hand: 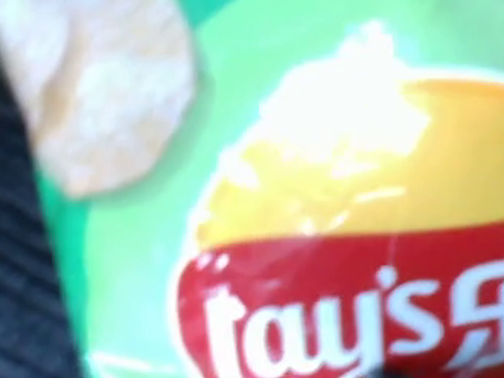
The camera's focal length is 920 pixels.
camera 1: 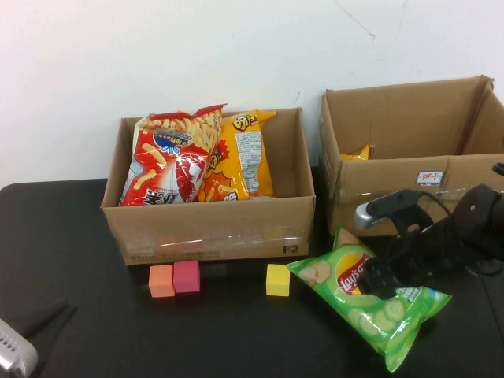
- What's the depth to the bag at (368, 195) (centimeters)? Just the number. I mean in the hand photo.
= 10.7
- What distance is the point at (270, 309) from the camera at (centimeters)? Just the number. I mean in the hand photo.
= 11.0
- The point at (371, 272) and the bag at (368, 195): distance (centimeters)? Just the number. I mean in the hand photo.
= 0.9
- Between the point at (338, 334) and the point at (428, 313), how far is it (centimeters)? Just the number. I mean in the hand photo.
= 1.1
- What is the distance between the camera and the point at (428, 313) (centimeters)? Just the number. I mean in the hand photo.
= 10.7
